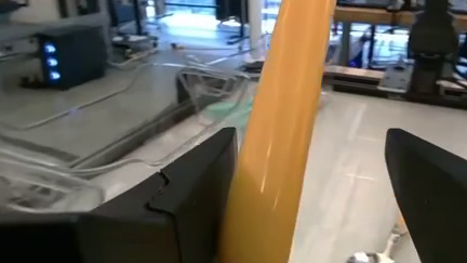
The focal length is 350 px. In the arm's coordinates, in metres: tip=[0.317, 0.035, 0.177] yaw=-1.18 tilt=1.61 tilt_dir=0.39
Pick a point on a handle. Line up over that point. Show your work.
Handle: pixel (283, 91)
Going straight down, the gripper lands at: (313, 144)
Gap right in the image ≈ -0.011 m
Gap up in the image ≈ -0.018 m (as if seen from straight overhead; perspective puts the point's pixel above the landing spot)
Image right, in the arm's axes = (cos(yaw), sin(yaw)) = (cos(-1.18), sin(-1.18)) = (0.381, -0.925)
Image up, in the arm's axes = (-sin(yaw), cos(yaw)) = (0.925, 0.381)
Move = gap right × image right + gap up × image up = -0.011 × (0.381, -0.925) + (-0.018) × (0.925, 0.381) = (-0.021, 0.003) m
Target = tip + move = (0.317, 0.035) + (-0.021, 0.003) = (0.296, 0.038) m
Distance to move = √((-0.021)² + 0.003²) = 0.021 m
Already lined up (within 0.02 m)? 0.021 ≥ 0.02, so no
